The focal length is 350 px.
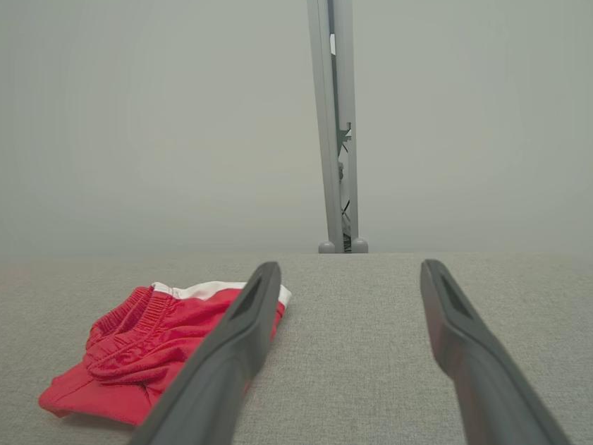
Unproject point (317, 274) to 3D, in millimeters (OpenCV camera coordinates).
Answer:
(27, 68, 446)

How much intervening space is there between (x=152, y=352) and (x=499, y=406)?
0.934ft

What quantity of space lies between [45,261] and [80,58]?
1.306ft

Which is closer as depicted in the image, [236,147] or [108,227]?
[236,147]

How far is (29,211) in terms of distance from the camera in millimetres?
888

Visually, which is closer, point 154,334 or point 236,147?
point 154,334

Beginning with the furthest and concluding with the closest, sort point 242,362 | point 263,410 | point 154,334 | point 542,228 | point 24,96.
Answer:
point 24,96 → point 542,228 → point 154,334 → point 263,410 → point 242,362

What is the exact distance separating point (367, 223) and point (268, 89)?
348 millimetres

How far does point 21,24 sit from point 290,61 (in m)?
0.508

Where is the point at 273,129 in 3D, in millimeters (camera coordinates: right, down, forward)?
(-44, -186, 723)

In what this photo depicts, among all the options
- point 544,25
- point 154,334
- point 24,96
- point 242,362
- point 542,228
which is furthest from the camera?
point 24,96

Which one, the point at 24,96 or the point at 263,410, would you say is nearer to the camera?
the point at 263,410

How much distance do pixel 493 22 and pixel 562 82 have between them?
0.170 meters

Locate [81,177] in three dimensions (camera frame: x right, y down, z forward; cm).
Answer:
(-46.8, -9.7, 83.2)

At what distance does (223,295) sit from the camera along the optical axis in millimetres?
336

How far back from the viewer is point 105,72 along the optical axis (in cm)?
73.1

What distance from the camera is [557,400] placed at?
0.235 metres

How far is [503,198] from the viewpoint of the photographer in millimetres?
692

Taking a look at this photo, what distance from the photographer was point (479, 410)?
59mm

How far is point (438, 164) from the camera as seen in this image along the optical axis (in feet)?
2.276

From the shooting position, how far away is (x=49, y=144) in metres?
0.810

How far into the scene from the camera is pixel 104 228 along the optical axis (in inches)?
34.68

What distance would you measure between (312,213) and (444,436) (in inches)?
23.28
